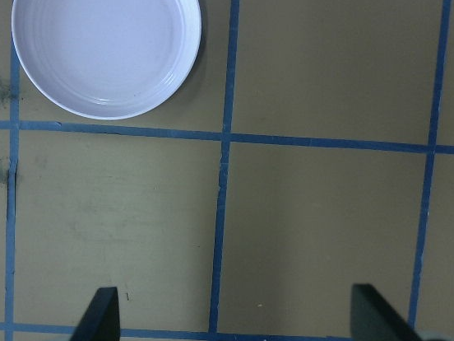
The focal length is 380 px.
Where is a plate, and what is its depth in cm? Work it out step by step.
Location: (107, 29)
Opposite edges: (13, 39), (199, 39)
Apparent span = 199 - 13 = 186 px
True span ≈ 19.4 cm
Distance = focal length × true span / apparent span = 380 × 19.4 / 186 = 39.6 cm
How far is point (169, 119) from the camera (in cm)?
43.2
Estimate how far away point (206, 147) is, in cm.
43.5
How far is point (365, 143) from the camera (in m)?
0.439
